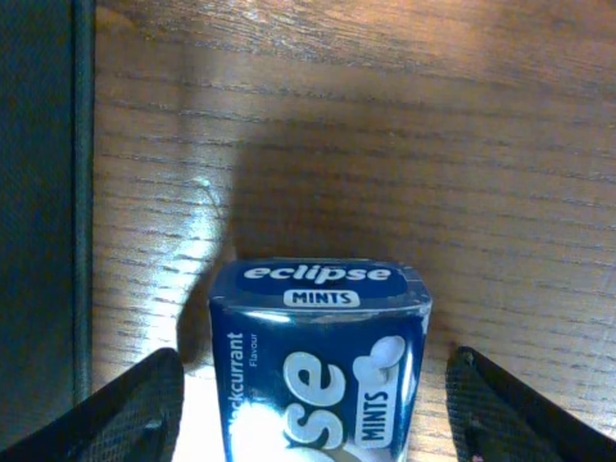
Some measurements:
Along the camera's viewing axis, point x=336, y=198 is 87 mm out.
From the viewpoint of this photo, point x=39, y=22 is 70 mm away.
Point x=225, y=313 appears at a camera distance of 69 mm.
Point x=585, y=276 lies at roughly 88 mm from the camera.
